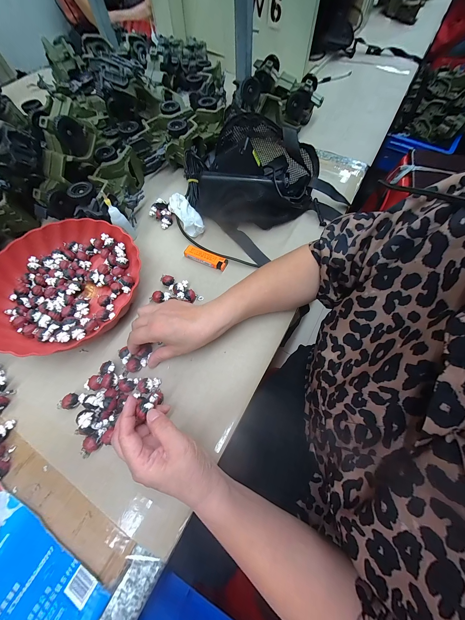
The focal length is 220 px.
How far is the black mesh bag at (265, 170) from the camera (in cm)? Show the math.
Edges: (200, 172), (318, 172)
True size ≈ 22.9 cm
Size in pixels = 318 − 200 = 118 px
Depth = focal length × true size / size in pixels = 220 × 22.9 / 118 = 42.7 cm
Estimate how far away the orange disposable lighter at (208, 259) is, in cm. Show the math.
Edges: (184, 250), (226, 266)
True size ≈ 8.3 cm
Size in pixels = √((226 − 184)² + (266 − 250)²) = 45 px
Depth = focal length × true size / size in pixels = 220 × 8.3 / 45 = 40.6 cm
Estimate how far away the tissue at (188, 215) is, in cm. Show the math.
Edges: (172, 194), (200, 234)
True size ≈ 9.8 cm
Size in pixels = √((200 − 172)² + (234 − 194)²) = 49 px
Depth = focal length × true size / size in pixels = 220 × 9.8 / 49 = 44.0 cm
